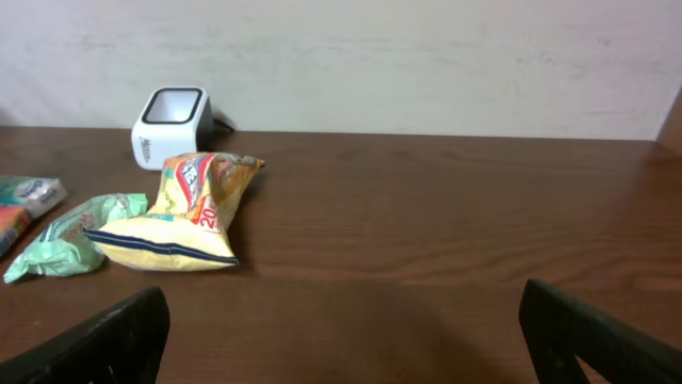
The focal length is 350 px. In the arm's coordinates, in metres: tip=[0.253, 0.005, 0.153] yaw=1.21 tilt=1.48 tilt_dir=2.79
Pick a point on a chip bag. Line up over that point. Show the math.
Chip bag: at (172, 239)
Spot straight below the gripper: below the image
Gap right in the image ≈ -0.140 m
Gap up in the image ≈ 0.162 m
Image right, in the arm's axes = (cos(yaw), sin(yaw)) = (cos(1.21), sin(1.21)) = (0.353, 0.936)
Image up, in the arm's axes = (-sin(yaw), cos(yaw)) = (-0.936, 0.353)
Move = gap right · image right + gap up · image up = -0.140 · (0.353, 0.936) + 0.162 · (-0.936, 0.353) = (-0.201, -0.074) m
New position = tip + move = (0.253, 0.005) + (-0.201, -0.074) = (0.052, -0.069) m
Distance to move = √((-0.201)² + (-0.074)²) = 0.214 m
Lined up before the move (within 0.02 m)? 0.214 ≥ 0.02, so no
